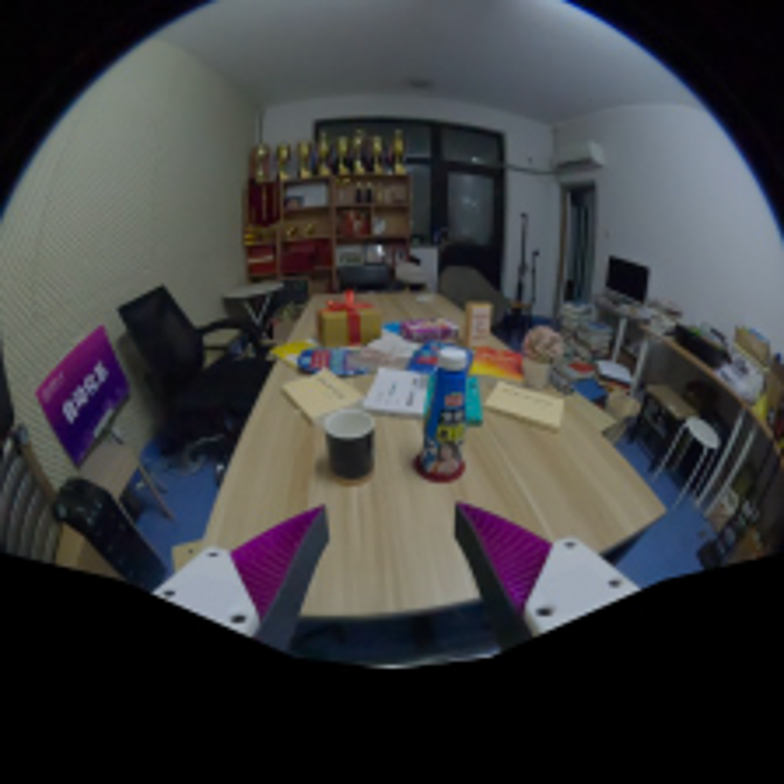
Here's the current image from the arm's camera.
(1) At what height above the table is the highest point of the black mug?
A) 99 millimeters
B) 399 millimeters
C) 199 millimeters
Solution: A)
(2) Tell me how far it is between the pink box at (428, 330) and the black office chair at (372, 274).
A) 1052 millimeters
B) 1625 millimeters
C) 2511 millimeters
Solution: B)
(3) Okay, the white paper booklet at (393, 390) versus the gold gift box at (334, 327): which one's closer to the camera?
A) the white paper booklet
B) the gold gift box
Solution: A)
